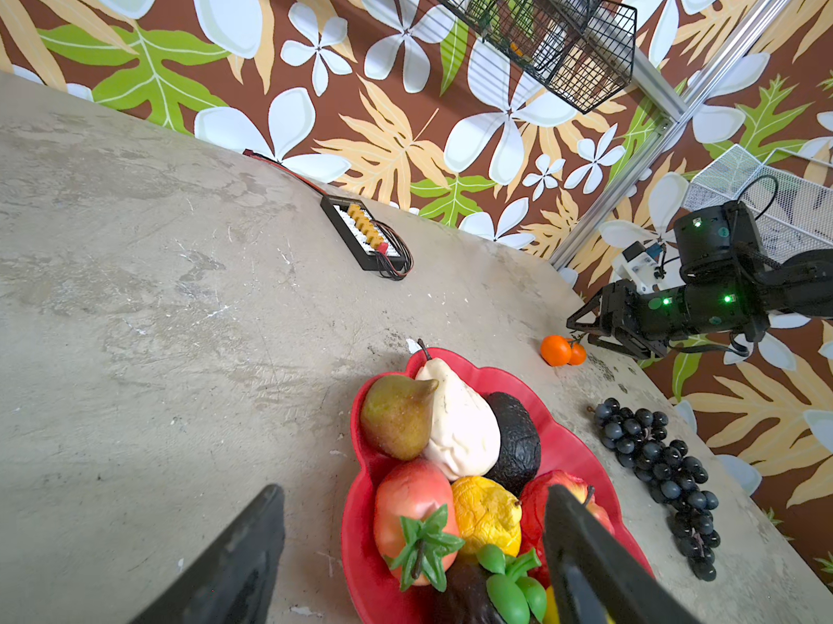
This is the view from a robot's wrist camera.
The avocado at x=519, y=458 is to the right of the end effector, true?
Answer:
yes
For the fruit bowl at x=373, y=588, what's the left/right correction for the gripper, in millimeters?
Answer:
20 millimetres left
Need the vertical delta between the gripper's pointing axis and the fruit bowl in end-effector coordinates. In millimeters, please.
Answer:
117 millimetres down
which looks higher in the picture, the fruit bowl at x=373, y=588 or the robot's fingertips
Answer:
the robot's fingertips
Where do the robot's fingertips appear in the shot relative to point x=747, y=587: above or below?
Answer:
above
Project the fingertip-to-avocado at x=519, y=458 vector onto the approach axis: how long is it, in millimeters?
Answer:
138 millimetres
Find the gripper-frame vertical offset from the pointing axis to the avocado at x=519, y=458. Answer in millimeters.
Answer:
138 millimetres down
